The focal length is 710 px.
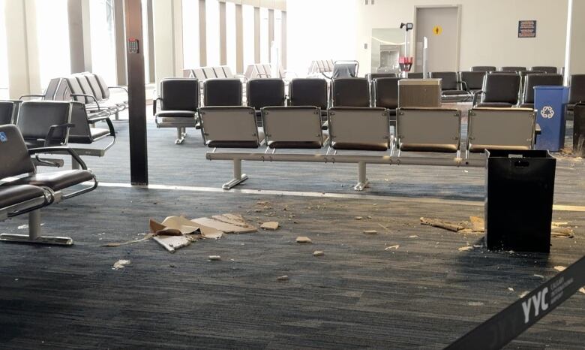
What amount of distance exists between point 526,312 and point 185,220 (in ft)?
11.6

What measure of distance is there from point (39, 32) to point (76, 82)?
1170mm

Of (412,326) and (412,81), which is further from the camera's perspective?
(412,81)

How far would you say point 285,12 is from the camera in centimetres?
2420

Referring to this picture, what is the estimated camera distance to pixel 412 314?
3.37 metres

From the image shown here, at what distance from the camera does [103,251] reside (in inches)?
176

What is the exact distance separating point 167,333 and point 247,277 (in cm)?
85

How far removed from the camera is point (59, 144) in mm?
6395

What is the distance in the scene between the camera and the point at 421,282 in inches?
151

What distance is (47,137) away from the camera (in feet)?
20.2

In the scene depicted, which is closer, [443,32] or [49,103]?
[49,103]

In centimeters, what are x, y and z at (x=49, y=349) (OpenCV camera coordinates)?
(-102, 73, 300)

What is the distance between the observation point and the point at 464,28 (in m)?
16.4

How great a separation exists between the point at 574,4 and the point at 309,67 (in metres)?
10.5

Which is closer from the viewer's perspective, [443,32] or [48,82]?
[48,82]

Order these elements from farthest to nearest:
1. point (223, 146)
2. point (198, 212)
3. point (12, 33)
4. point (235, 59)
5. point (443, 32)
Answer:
1. point (235, 59)
2. point (443, 32)
3. point (12, 33)
4. point (223, 146)
5. point (198, 212)

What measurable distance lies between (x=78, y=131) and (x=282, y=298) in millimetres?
3968

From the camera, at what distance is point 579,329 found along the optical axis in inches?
124

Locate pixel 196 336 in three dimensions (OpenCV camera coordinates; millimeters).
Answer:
(-421, 707, 3121)

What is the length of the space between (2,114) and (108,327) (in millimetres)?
4018

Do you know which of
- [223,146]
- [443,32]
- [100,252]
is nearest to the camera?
[100,252]

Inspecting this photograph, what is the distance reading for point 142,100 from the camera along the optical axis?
6535mm

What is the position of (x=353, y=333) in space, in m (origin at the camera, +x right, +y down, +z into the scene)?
(0.27, 0.70, 3.14)
